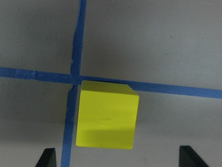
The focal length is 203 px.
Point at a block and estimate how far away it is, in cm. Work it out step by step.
Location: (108, 115)
Endpoints: (78, 113), (136, 118)
Size in the image = √((136 − 78)² + (118 − 113)²) = 58 px
Physical size ≈ 5.0 cm
Depth = focal length × physical size / size in the image = 203 × 5.0 / 58 = 17.5 cm
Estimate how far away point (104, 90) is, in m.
0.177
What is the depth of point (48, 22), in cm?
20.9
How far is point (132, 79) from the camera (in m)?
0.222
